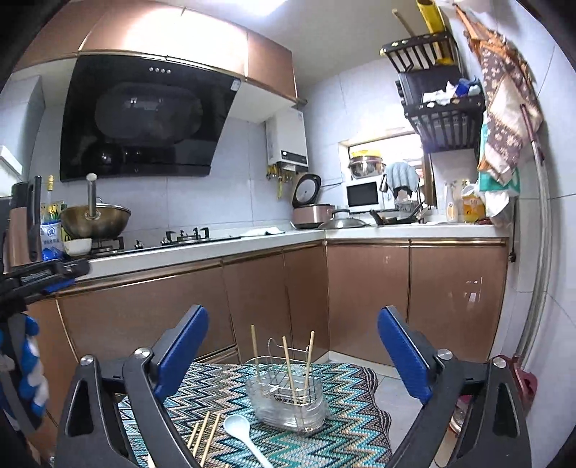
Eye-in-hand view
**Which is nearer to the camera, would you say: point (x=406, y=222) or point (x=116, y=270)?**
point (x=116, y=270)

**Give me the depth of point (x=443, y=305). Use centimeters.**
76.4

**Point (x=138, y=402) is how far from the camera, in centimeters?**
4.4

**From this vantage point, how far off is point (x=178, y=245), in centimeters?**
74.3

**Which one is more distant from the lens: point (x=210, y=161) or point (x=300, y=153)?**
point (x=300, y=153)

